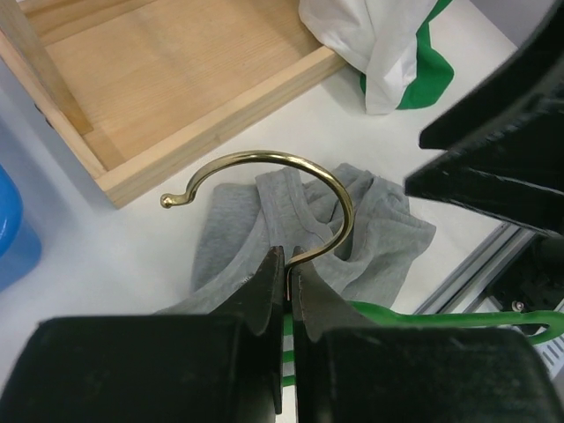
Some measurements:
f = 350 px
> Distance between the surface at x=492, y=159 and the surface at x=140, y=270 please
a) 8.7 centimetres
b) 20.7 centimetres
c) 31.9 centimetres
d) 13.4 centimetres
c)
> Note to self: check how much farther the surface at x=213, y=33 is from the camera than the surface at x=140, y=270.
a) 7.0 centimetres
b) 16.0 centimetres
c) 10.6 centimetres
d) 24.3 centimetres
c)
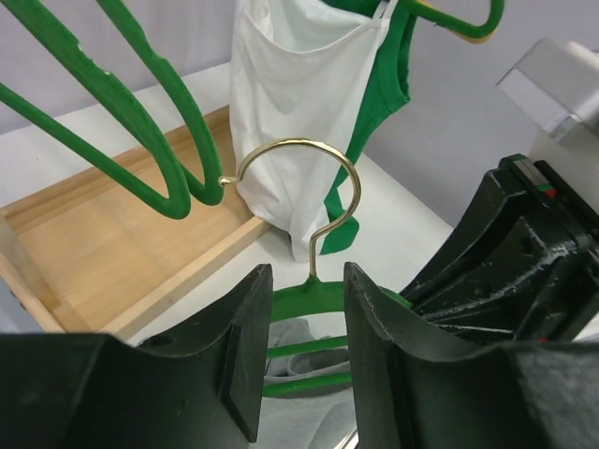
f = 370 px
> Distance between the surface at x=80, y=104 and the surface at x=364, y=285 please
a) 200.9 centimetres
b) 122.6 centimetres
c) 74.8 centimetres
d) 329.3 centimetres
c)
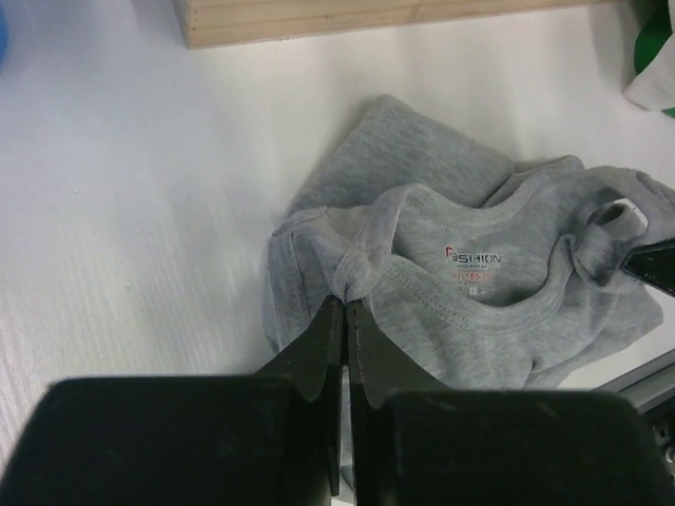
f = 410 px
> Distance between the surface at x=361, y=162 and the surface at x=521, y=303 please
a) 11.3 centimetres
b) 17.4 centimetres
a)
